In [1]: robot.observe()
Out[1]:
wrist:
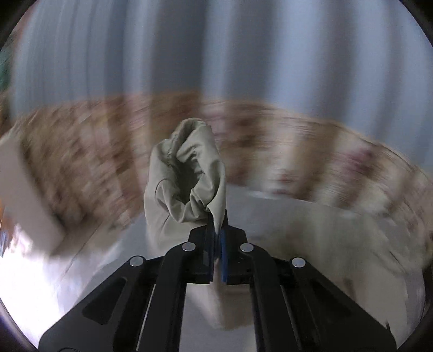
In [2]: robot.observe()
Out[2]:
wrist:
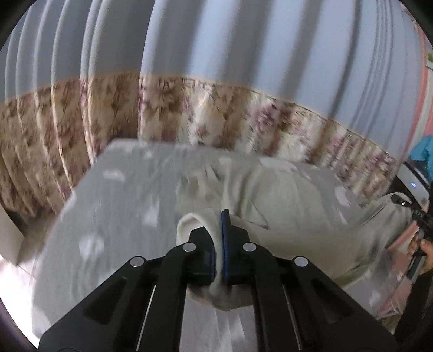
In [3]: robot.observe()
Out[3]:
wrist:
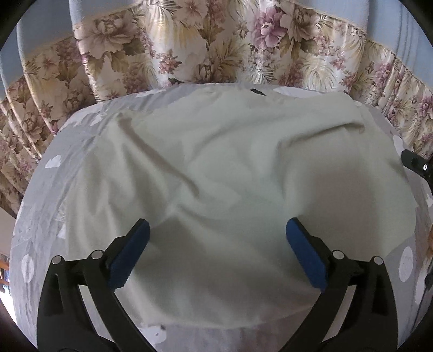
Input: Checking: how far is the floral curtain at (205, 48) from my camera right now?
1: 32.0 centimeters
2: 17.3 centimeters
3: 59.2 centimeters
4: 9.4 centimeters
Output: 1
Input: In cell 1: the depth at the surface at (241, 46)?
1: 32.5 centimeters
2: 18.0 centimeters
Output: 1
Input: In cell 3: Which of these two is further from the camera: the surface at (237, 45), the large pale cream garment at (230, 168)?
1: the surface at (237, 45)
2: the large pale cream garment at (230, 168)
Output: 1
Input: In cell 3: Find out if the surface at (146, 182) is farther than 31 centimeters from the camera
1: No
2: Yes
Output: 1
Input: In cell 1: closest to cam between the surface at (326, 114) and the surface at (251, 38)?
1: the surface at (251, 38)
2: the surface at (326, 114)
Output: 1
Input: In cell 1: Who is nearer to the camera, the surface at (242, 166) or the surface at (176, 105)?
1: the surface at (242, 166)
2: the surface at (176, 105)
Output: 2
